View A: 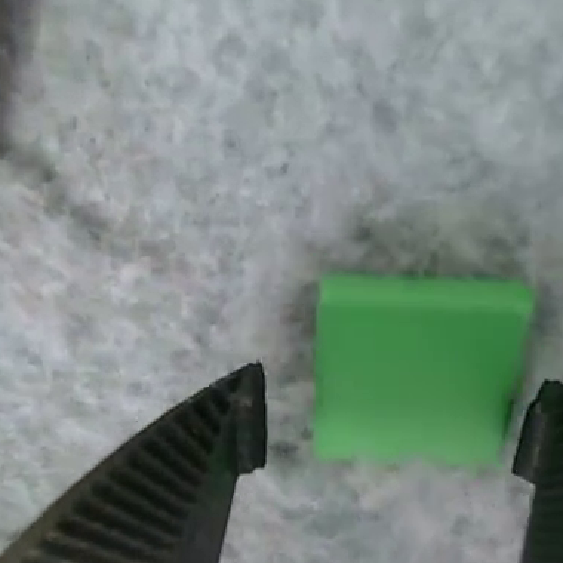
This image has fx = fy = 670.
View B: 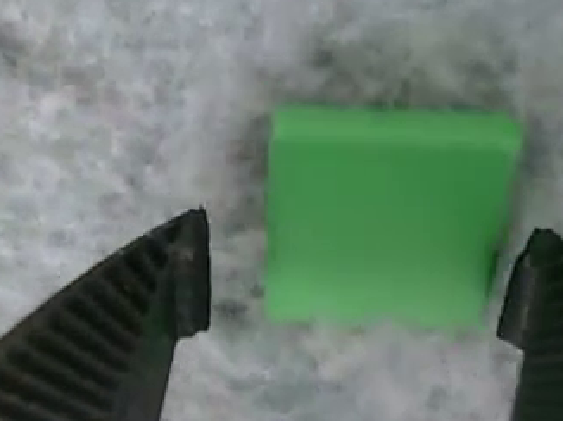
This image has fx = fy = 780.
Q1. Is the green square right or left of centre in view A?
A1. right

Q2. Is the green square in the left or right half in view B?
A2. right

